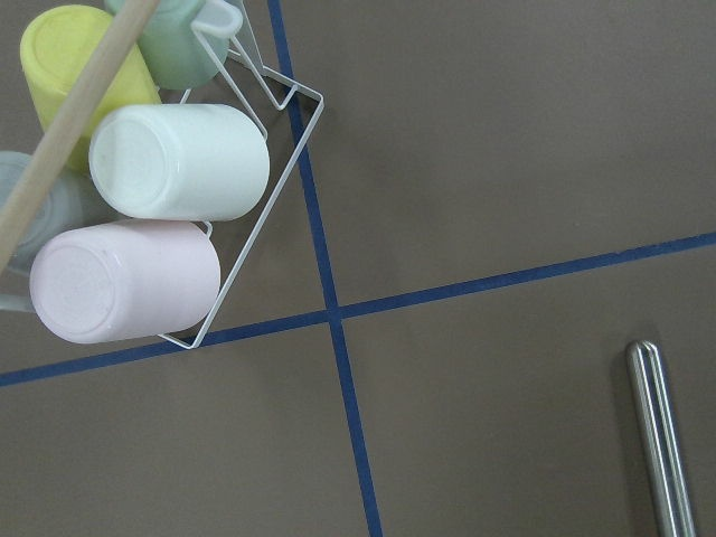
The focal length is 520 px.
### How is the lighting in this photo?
Fairly dim and soft

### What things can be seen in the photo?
There are several pastel cups in a white wire rack, a pale wooden rod, a shiny metal bar, and a brown surface with blue lines.

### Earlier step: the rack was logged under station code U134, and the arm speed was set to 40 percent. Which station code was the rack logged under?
The rack was logged under station code U134.

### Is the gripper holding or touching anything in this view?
No gripper fingers can be clearly made out, so I can't tell that anything is being held or touched.

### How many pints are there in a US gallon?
8 pints

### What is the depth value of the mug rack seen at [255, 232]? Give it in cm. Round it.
About 41 cm

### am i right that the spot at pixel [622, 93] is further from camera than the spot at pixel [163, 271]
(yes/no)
Yes

